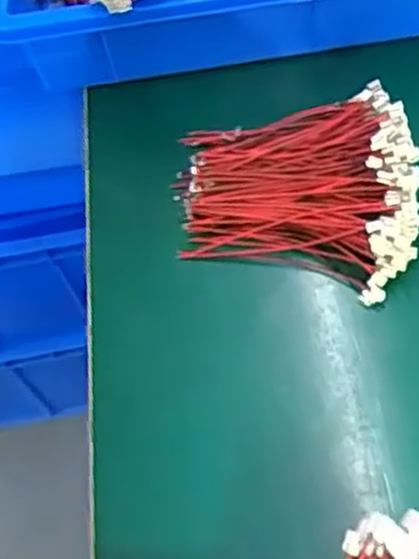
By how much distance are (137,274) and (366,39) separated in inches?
9.85

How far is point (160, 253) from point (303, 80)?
175mm

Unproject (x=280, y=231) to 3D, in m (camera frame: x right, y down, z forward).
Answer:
(0.044, -0.029, 0.475)

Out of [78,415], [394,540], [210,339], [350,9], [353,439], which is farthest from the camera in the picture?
[78,415]

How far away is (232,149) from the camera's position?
503 mm

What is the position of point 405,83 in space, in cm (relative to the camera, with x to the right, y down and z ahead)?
(15.0, -15.0, 57.5)

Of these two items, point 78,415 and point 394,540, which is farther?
point 78,415

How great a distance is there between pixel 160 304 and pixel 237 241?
60 mm

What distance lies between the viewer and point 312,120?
50.4cm

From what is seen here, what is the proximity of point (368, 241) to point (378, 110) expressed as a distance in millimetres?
93

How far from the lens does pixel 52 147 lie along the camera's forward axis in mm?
855

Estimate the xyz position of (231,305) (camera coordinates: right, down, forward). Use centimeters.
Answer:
(1.4, 1.4, 46.8)

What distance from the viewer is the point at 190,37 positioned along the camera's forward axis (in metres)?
0.527

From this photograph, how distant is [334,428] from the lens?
0.420 metres

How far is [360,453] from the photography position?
1.355 ft

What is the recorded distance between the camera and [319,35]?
0.547 m

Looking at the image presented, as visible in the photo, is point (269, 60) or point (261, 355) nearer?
point (261, 355)

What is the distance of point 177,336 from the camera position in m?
0.463

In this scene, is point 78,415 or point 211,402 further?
point 78,415

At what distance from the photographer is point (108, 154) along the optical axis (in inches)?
21.54

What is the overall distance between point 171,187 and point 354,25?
0.596 ft

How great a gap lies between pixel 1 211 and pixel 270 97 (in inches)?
17.64

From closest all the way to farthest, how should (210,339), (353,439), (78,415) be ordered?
(353,439) < (210,339) < (78,415)
